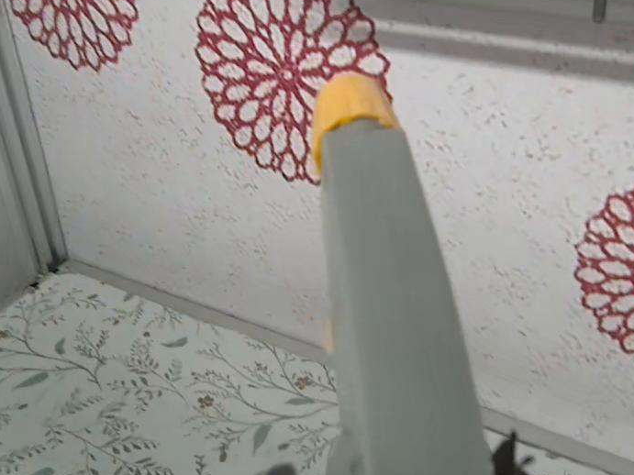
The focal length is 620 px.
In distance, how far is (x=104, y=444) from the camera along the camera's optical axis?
0.61m

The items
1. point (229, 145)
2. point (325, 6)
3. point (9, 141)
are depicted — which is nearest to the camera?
point (325, 6)

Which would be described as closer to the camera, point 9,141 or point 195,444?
point 195,444

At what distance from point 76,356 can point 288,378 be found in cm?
22.8

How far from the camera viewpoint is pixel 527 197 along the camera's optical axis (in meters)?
0.50

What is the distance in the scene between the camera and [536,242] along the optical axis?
1.679 feet

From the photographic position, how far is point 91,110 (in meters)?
0.73

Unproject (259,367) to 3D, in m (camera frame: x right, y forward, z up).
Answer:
(-0.054, 0.667, -0.120)

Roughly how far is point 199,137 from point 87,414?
26.8cm

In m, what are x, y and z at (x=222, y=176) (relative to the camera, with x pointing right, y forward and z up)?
(-0.096, 0.669, 0.064)

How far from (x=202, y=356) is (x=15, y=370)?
186 mm

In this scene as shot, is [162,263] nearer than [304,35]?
No

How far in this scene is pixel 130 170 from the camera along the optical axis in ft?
2.43

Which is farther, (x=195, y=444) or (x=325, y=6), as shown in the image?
(x=195, y=444)

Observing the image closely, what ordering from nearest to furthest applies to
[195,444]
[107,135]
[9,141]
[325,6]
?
1. [325,6]
2. [195,444]
3. [107,135]
4. [9,141]

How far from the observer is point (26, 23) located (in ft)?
2.34

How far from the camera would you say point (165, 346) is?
2.318 ft

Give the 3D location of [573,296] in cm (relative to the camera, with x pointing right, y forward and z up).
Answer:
(22.5, 51.8, -4.7)

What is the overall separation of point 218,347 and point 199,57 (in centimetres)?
28.5

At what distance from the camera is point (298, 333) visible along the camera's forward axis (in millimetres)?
723

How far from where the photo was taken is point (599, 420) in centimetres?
56.1

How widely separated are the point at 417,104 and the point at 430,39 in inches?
2.15

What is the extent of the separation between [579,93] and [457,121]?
10.2 cm
